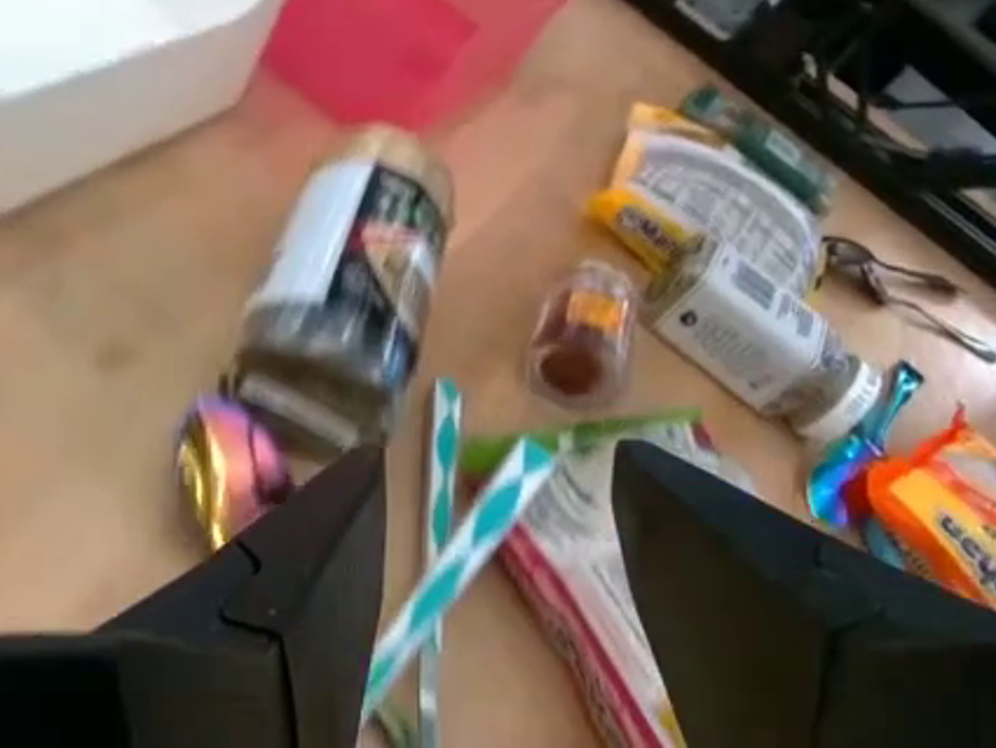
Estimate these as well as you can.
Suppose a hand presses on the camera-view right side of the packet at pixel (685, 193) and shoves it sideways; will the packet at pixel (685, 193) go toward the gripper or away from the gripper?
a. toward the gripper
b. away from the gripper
a. toward the gripper
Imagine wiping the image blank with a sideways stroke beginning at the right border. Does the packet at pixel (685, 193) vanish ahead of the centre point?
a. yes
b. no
a. yes
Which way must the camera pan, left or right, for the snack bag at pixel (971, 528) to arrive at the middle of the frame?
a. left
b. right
b. right
